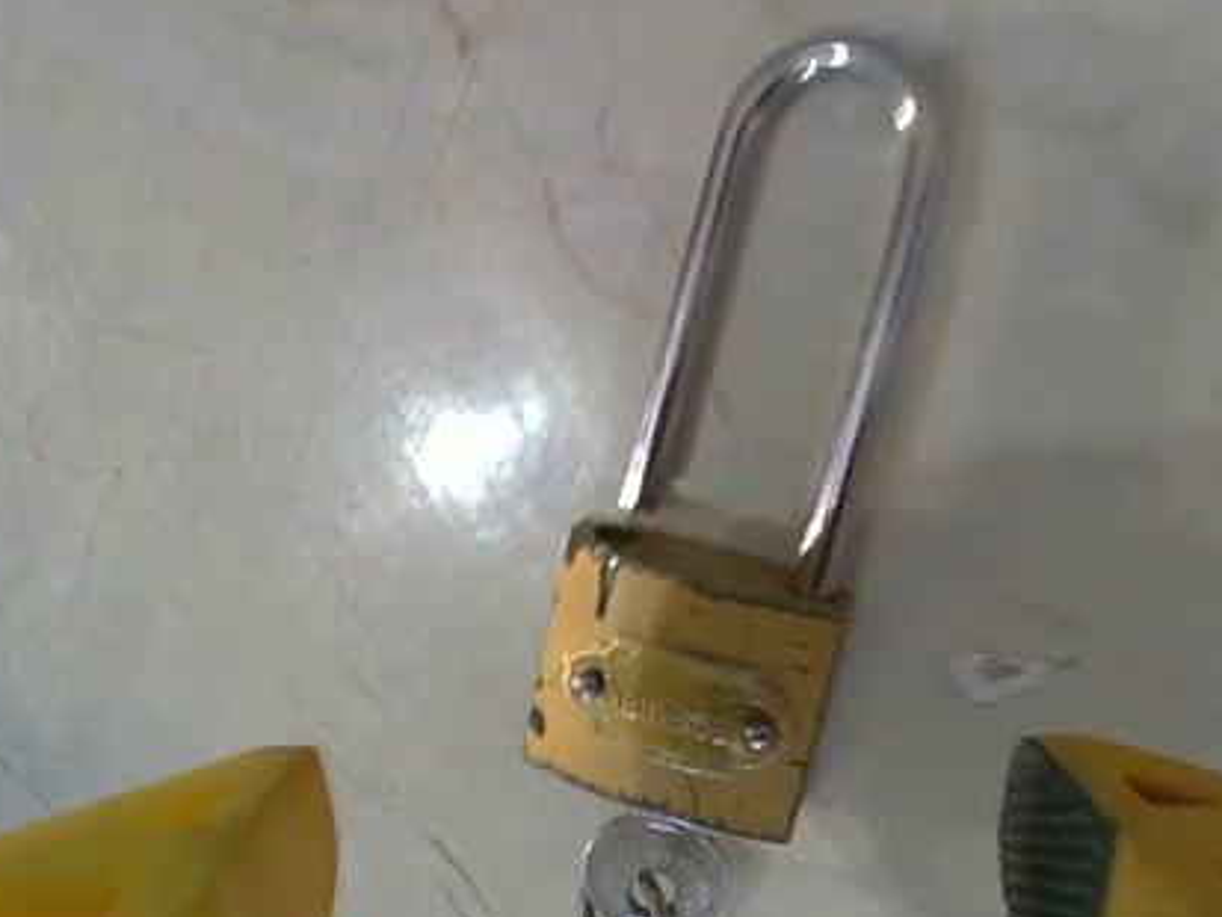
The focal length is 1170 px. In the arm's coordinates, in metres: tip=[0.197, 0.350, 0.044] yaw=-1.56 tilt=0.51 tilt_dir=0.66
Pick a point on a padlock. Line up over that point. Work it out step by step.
Padlock: pixel (684, 678)
Going straight down, the gripper lands at: (737, 722)
Offset right in the image ≈ -0.005 m
Offset up in the image ≈ 0.004 m
Image right, in the arm's axes = (cos(yaw), sin(yaw)) = (cos(-1.56), sin(-1.56)) = (0.011, -1.000)
Image up, in the arm's axes = (-sin(yaw), cos(yaw)) = (1.000, 0.011)
Move = offset right × image right + offset up × image up = -0.005 × (0.011, -1.000) + 0.004 × (1.000, 0.011) = (0.004, 0.005) m
Target = tip + move = (0.197, 0.350) + (0.004, 0.005) = (0.201, 0.355) m
Distance to move = √(0.004² + 0.005²) = 0.006 m
Lined up to begin with (within 0.02 m)? 0.006 < 0.02, so yes
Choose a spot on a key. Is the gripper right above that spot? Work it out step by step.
Key: pixel (643, 906)
Going straight down, the gripper lands at: (737, 722)
Offset right in the image ≈ -0.015 m
Offset up in the image ≈ -0.028 m
Image right, in the arm's axes = (cos(yaw), sin(yaw)) = (cos(-1.56), sin(-1.56)) = (0.011, -1.000)
Image up, in the arm's axes = (-sin(yaw), cos(yaw)) = (1.000, 0.011)
Move = offset right × image right + offset up × image up = -0.015 × (0.011, -1.000) + (-0.028) × (1.000, 0.011) = (-0.028, 0.015) m
Target = tip + move = (0.197, 0.350) + (-0.028, 0.015) = (0.169, 0.365) m
Distance to move = √((-0.028)² + 0.015²) = 0.032 m
Lined up (within 0.02 m)? 0.032 ≥ 0.02, so no
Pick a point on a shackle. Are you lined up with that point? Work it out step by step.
Shackle: pixel (788, 294)
Going straight down, the gripper lands at: (737, 722)
Offset right in the image ≈ 0.002 m
Offset up in the image ≈ 0.041 m
Image right, in the arm's axes = (cos(yaw), sin(yaw)) = (cos(-1.56), sin(-1.56)) = (0.011, -1.000)
Image up, in the arm's axes = (-sin(yaw), cos(yaw)) = (1.000, 0.011)
Move = offset right × image right + offset up × image up = 0.002 × (0.011, -1.000) + 0.041 × (1.000, 0.011) = (0.041, -0.002) m
Target = tip + move = (0.197, 0.350) + (0.041, -0.002) = (0.238, 0.348) m
Distance to move = √(0.041² + (-0.002)²) = 0.041 m
Lined up (within 0.02 m)? 0.041 ≥ 0.02, so no
